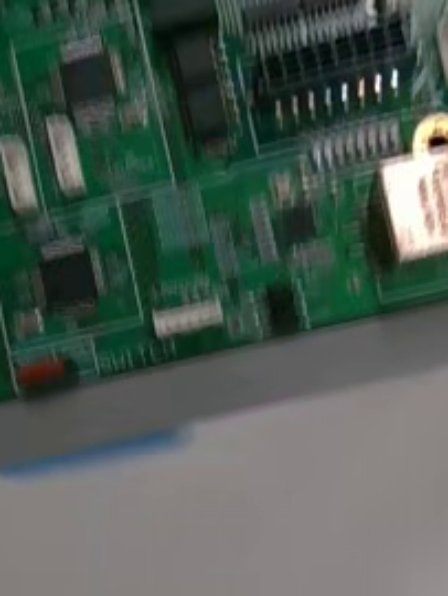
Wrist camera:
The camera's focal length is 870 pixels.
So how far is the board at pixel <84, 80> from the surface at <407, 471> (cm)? Straight line: 17.7 centimetres.
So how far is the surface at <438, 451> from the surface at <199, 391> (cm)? Straight line: 15.6 centimetres.
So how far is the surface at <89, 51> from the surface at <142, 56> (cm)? Straight line: 1.0 centimetres.
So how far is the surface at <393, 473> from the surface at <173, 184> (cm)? Straight line: 16.2 centimetres.
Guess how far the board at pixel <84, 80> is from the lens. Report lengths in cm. Close to 17.1 centimetres.
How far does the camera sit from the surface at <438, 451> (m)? 0.290 metres from the camera.
